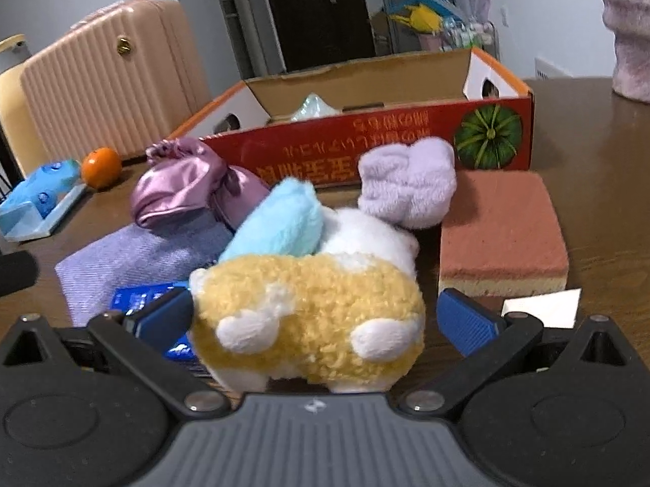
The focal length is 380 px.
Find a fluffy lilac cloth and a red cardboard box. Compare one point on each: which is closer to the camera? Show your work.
Fluffy lilac cloth: pixel (409, 183), depth ≈ 20.0 cm
Red cardboard box: pixel (493, 126), depth ≈ 26.6 cm
Comparison: 20.0 < 26.6
Closer to the camera: fluffy lilac cloth
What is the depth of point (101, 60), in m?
0.450
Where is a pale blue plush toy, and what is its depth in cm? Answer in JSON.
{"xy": [285, 224], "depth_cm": 18.6}
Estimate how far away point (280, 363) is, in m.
0.118
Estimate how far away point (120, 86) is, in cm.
47.1
